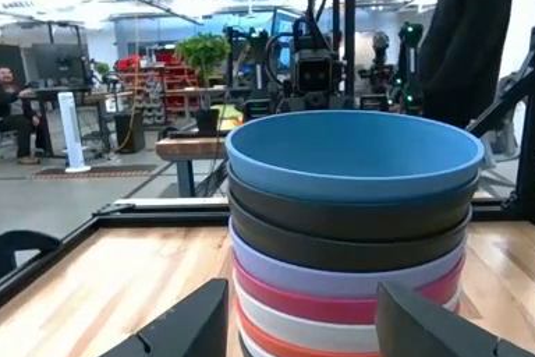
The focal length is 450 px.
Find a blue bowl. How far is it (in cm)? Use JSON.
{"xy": [357, 156], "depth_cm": 33.6}
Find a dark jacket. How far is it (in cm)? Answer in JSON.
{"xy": [2, 99], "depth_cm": 490.3}
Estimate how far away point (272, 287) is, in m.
0.25
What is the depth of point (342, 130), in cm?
33.2
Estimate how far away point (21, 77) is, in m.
5.20
